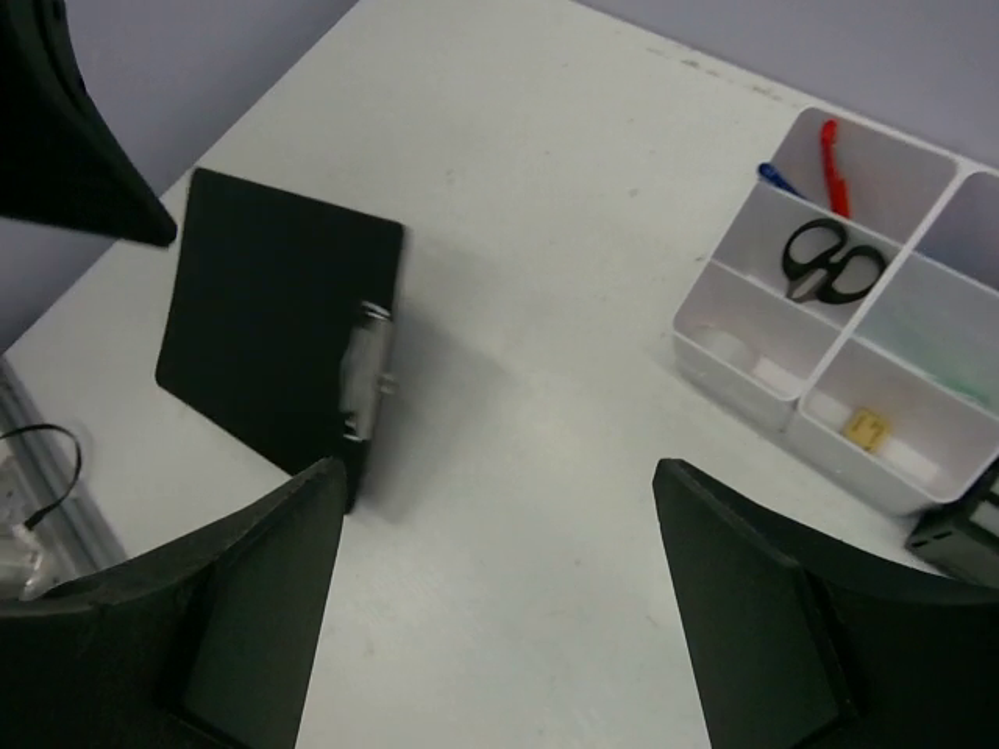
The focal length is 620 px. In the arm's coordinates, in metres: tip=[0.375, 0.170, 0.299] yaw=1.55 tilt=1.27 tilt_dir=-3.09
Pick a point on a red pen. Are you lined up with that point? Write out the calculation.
Red pen: at (834, 183)
Spot straight below the gripper: (616, 587)
Gap right in the image ≈ 0.163 m
Gap up in the image ≈ 0.221 m
Image right, in the arm's axes = (cos(yaw), sin(yaw)) = (cos(1.55), sin(1.55)) = (0.021, 1.000)
Image up, in the arm's axes = (-sin(yaw), cos(yaw)) = (-1.000, 0.021)
Move = gap right × image right + gap up × image up = 0.163 × (0.021, 1.000) + 0.221 × (-1.000, 0.021) = (-0.218, 0.168) m
Target = tip + move = (0.375, 0.170) + (-0.218, 0.168) = (0.157, 0.338) m
Length of the move = √((-0.218)² + 0.168²) = 0.275 m
Lined up (within 0.02 m)? 0.275 ≥ 0.02, so no
